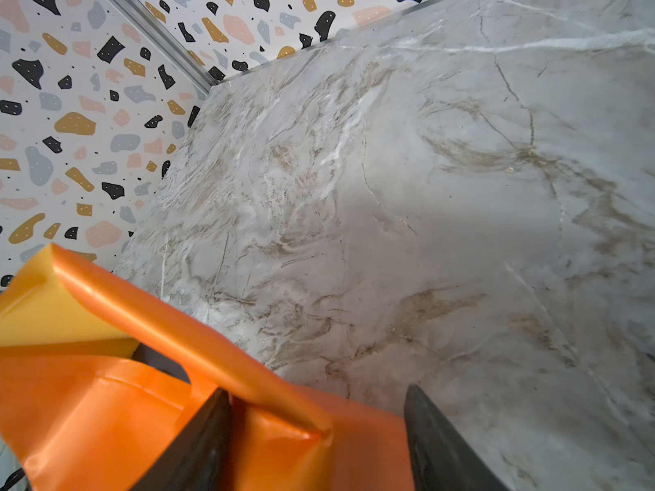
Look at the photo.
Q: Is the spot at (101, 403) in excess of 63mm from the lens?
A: Yes
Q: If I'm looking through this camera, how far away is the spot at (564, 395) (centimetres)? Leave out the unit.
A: 14.6
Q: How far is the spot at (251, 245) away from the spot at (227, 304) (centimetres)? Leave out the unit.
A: 7.0
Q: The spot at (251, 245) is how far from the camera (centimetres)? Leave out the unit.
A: 33.1
